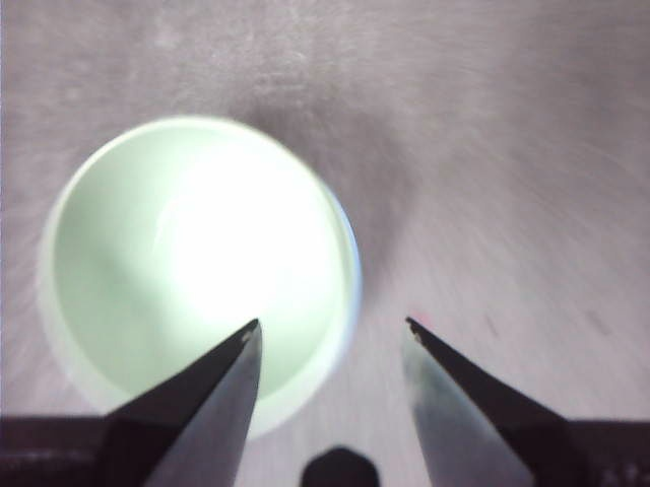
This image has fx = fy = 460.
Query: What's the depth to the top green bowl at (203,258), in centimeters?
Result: Approximately 26.6 centimetres.
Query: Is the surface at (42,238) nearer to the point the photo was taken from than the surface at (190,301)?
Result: No.
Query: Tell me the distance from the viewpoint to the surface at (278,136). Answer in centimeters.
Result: Approximately 28.1 centimetres.
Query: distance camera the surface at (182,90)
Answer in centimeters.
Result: Approximately 29.5 centimetres.
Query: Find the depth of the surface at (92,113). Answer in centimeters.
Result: Approximately 30.7 centimetres.
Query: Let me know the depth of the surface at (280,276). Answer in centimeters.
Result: Approximately 25.9 centimetres.
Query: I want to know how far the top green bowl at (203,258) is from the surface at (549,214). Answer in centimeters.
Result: Approximately 19.4 centimetres.
